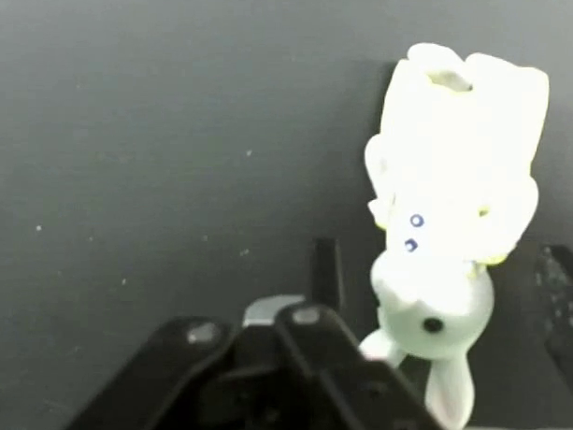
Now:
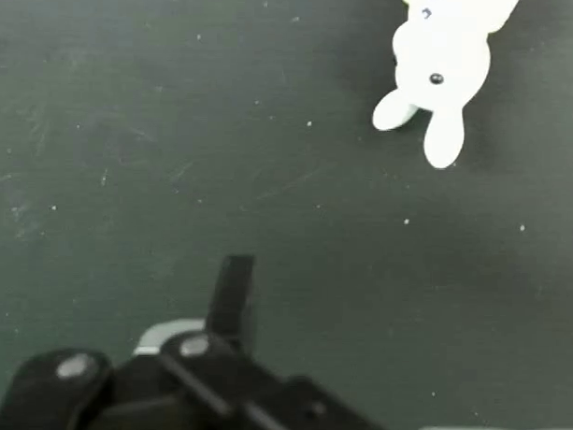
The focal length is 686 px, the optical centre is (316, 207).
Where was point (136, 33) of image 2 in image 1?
[45, 283]
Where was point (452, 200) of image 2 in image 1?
out of view
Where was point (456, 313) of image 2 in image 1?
out of view
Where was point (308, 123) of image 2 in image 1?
hidden
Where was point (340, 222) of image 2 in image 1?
out of view
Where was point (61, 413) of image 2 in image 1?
on the gripper
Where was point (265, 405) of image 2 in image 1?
on the gripper
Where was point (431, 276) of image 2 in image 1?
out of view
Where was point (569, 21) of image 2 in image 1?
out of view
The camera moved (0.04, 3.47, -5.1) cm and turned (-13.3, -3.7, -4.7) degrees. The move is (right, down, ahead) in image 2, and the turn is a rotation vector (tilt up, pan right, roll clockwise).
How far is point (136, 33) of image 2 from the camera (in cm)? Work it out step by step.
Match in image 1: (45, 283)
Lens distortion: small
With the camera's turn undone = (45, 283) rotated by (13.3, 3.7, 4.7) degrees = (95, 103)
Disparity in y = 103 - 33 = 70 px
Pixels from centre = 103 - 207 = -104 px
Depth = (focal length * move down - pixels from centre * move ahead) / disparity = (686 * 3.47 - (-104) * (-5.1)) / 70 = (2380.42 - 530.4) / 70 = 1850.02 / 70 = 26.4 cm
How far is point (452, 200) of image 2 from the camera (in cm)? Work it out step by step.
Match in image 1: out of view, so can't triangulate
Depth by eye ~ 27.9 cm
